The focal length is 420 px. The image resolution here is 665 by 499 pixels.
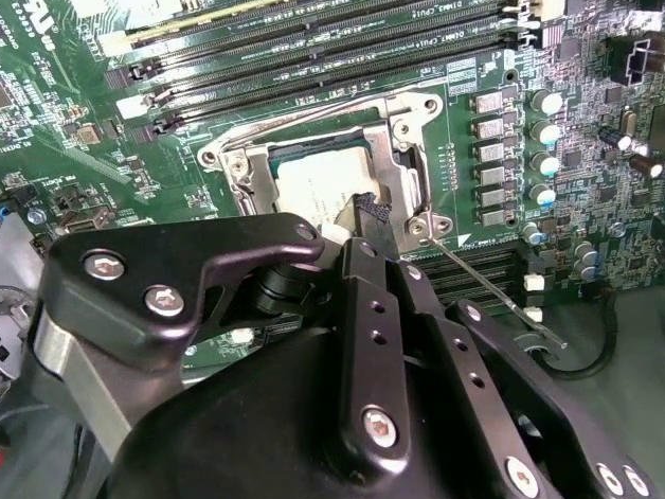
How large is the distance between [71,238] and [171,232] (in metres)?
0.019

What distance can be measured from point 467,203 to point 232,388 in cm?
15.1

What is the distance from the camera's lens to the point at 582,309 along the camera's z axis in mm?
218

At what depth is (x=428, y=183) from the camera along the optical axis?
6.89 inches

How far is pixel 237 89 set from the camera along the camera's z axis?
0.160 meters

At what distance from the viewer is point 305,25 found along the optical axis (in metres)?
0.148

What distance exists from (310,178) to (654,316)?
182mm

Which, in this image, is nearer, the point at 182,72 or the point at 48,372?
the point at 48,372

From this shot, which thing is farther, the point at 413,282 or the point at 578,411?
the point at 413,282

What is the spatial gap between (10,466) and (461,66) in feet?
0.949

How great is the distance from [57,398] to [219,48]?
0.414 feet

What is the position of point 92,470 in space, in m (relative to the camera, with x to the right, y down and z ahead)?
(-0.115, 0.106, 0.198)

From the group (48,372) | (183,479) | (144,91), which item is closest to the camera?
(183,479)

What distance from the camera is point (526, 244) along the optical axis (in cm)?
19.6

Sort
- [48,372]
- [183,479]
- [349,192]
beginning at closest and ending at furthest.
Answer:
[183,479] → [48,372] → [349,192]

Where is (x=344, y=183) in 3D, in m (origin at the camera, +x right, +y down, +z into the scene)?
(0.005, -0.027, 0.175)

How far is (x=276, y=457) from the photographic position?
0.198 feet

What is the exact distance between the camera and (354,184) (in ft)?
0.574

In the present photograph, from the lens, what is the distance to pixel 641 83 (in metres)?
0.162

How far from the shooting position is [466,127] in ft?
0.562

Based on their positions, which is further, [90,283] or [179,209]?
[179,209]

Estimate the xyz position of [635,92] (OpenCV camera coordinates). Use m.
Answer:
(0.121, -0.062, 0.165)

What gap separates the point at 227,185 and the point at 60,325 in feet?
0.398
